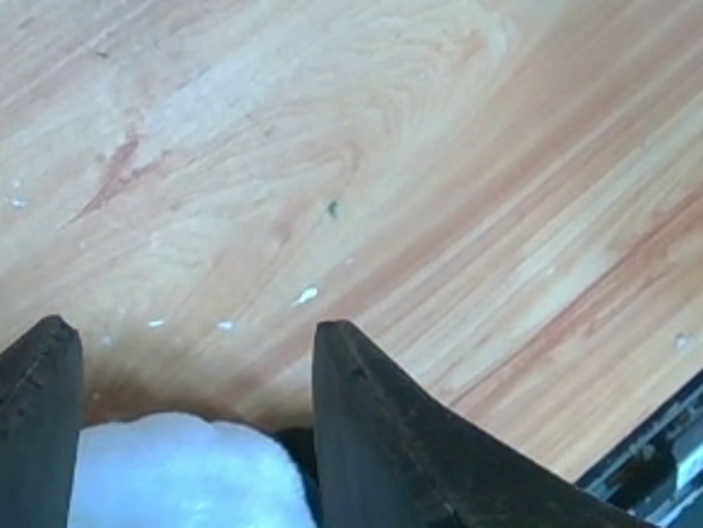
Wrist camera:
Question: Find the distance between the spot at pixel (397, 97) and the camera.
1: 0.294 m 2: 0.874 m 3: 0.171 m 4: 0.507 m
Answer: 1: 0.294 m

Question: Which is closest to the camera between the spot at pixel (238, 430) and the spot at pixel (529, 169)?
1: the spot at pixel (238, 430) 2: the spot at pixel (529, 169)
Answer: 1: the spot at pixel (238, 430)

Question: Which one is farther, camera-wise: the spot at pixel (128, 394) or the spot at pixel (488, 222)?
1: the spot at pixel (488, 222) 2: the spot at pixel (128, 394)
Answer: 1: the spot at pixel (488, 222)

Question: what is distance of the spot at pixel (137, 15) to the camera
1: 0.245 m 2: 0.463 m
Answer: 1: 0.245 m

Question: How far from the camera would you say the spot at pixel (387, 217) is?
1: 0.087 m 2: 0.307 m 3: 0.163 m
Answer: 2: 0.307 m

